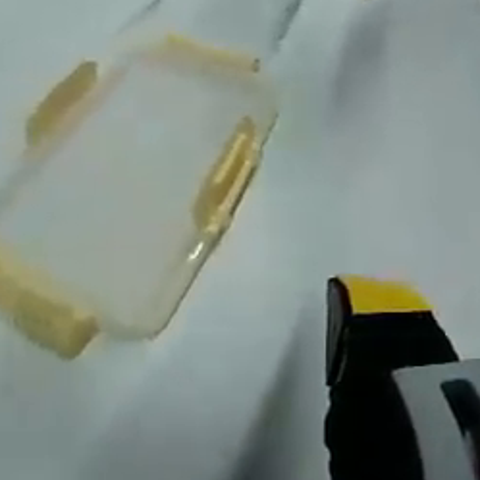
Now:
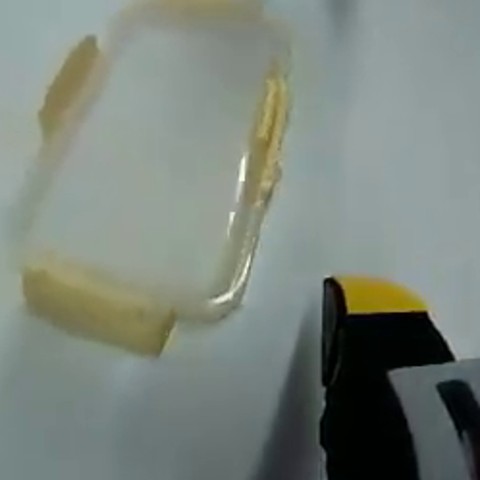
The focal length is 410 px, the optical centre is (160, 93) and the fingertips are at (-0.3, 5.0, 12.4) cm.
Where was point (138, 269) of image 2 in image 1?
[78, 280]
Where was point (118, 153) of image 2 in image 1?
[89, 172]
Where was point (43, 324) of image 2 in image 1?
out of view
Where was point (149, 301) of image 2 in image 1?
[79, 311]
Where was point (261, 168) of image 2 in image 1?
[210, 213]
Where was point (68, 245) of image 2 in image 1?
[22, 247]
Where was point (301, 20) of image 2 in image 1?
[296, 84]
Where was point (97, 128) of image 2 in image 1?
[77, 145]
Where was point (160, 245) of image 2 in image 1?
[103, 263]
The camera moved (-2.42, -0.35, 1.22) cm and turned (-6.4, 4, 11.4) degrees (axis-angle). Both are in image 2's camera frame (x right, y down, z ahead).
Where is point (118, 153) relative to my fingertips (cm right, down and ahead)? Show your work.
Match in image 1: (89, 172)
Lens distortion: small
With the camera's turn undone = (89, 172) rotated by (6.4, -4, -11.4) degrees = (73, 141)
Disparity in x = 73 - 118 = -45 px
Pixels from centre = 73 - 160 = -87 px
Depth = (focal length * move right - pixels from centre * move ahead) / disparity = (410 * (-2.42) - (-87) * 1.22) / (-45) = (-992.2 - (-106.14)) / (-45) = -886.06 / (-45) = 19.7 cm
Right of the camera = (x - centre x) * depth / focal length = (118 - 160) * 19.7 / 410 = -2.0 cm
Down from the camera = (y - centre y) * depth / focal length = (153 - 93) * 19.7 / 410 = 2.9 cm
From the fingertips = (right, down, depth) - fingertips = (-2.0, 2.9, 19.7) - (-0.3, 5.0, 12.4) = (-1.7, -2.1, 7.3) cm
If I closed now, would that point be between the fingertips? no
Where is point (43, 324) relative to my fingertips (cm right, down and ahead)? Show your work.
Match in image 1: out of view, so can't triangulate
Estimated depth ≈ 14.8 cm
Right of the camera ≈ -4.9 cm
Down from the camera ≈ 9.8 cm
From the fingertips = (right, down, depth) - fingertips = (-4.9, 9.8, 14.8) - (-0.3, 5.0, 12.4) = (-4.6, 4.8, 2.4) cm
If I closed now, would that point be between the fingertips? no
